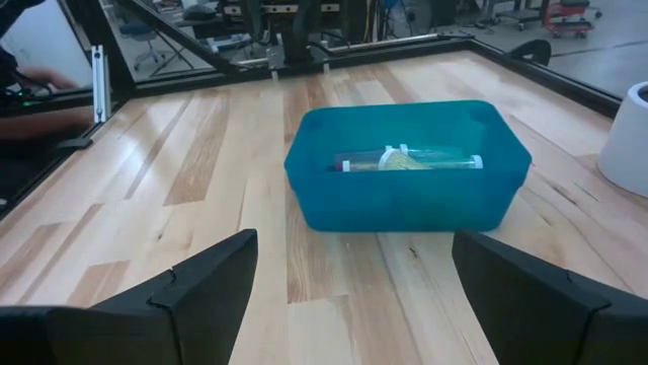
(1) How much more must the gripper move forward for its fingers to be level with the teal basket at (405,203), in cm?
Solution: 14.1
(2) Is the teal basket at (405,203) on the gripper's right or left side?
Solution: right
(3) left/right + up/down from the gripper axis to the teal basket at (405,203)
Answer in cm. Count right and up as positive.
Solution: 5.3, -4.9
